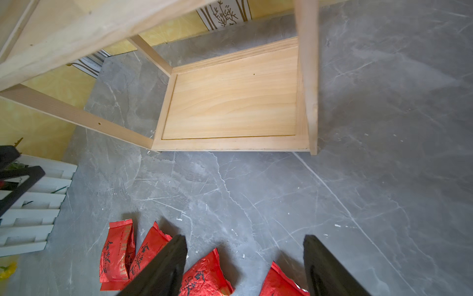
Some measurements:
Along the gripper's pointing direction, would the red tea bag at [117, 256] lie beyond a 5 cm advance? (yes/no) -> yes
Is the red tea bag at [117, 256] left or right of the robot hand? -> To reach the red tea bag at [117, 256], the hand has to go left.
